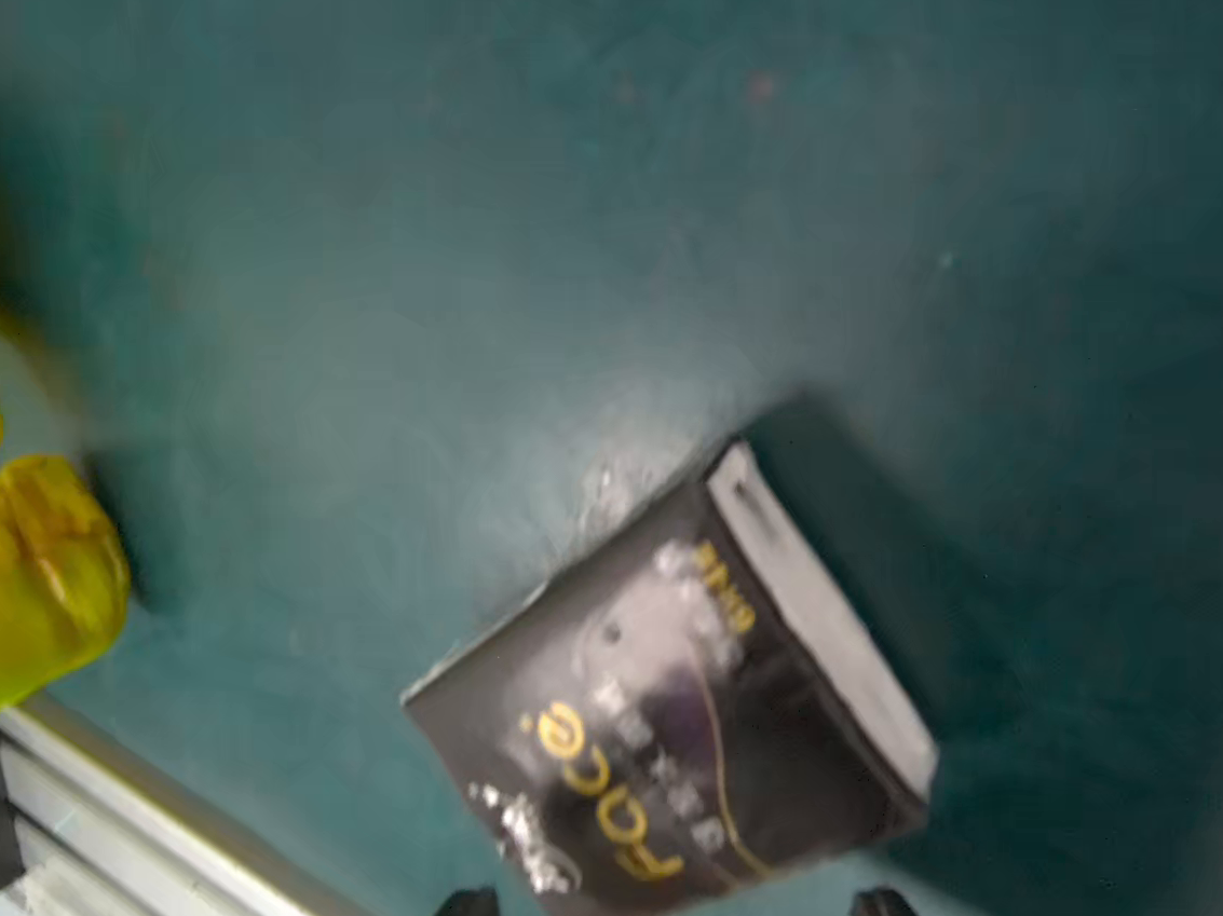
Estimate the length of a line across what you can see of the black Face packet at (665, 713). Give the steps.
Real size ~ 4.4 cm
Opposite edges: (570, 566), (771, 877)
Size in pixels = sqrt((771 - 570)**2 + (877 - 566)**2) = 370 px
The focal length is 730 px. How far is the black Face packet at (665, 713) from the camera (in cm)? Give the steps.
Depth = focal length * real size / size in pixels = 730 * 4.4 / 370 = 8.7 cm
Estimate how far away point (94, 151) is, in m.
0.138
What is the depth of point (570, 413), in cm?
10.9
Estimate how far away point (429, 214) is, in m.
0.110
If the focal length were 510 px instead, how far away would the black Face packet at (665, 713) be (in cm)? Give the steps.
Depth = focal length * real size / size in pixels = 510 * 4.4 / 370 = 6.1 cm
